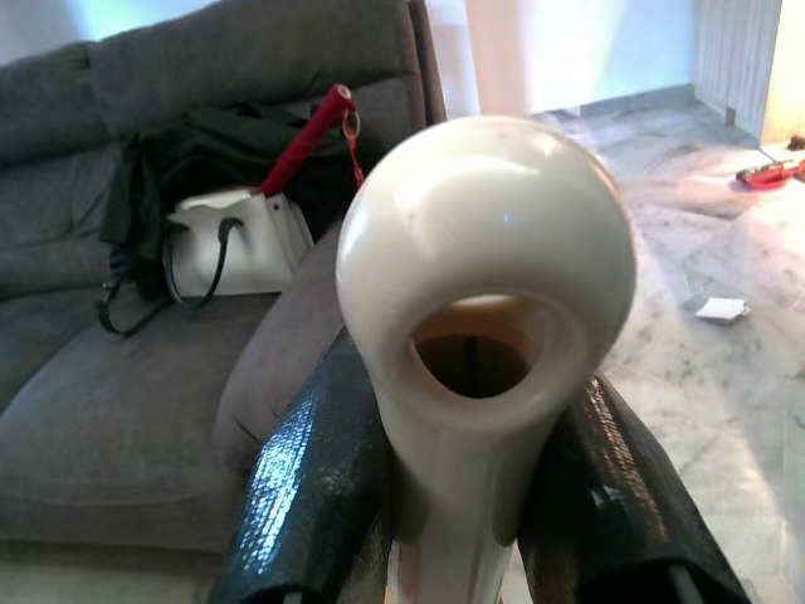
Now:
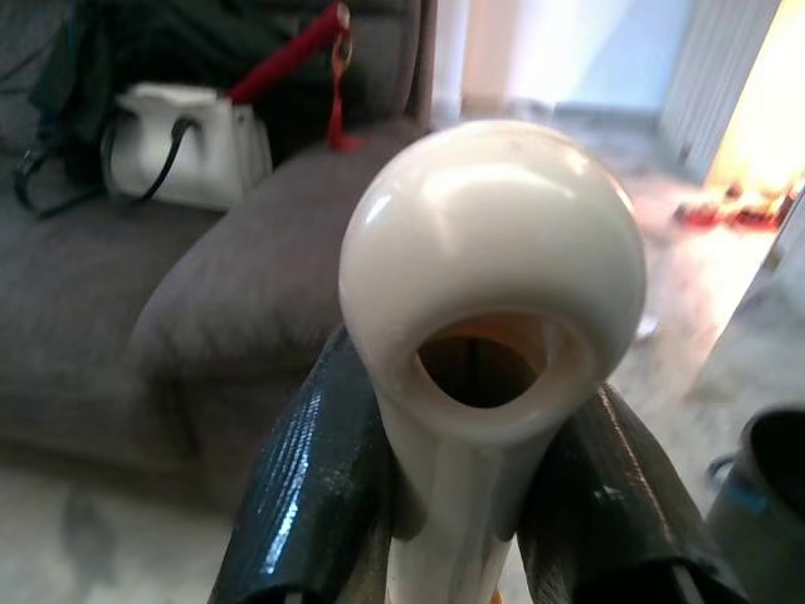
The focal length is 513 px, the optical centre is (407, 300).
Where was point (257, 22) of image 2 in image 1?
[273, 117]
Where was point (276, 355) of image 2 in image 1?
hidden
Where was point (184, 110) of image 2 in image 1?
[225, 211]
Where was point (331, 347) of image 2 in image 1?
on the gripper
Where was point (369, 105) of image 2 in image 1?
hidden
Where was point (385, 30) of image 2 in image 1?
[390, 91]
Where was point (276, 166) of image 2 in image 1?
[316, 241]
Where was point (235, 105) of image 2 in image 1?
[268, 195]
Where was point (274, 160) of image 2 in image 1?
[314, 236]
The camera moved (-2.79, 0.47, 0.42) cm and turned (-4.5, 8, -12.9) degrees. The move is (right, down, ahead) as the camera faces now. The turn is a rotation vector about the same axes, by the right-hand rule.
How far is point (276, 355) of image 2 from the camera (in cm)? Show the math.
Match in image 1: hidden, so can't triangulate
Depth by eye ≈ 52.5 cm
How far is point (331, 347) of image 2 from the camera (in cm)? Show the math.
Match in image 1: it moves with the camera, so can't triangulate
Depth by eye ≈ 7.5 cm
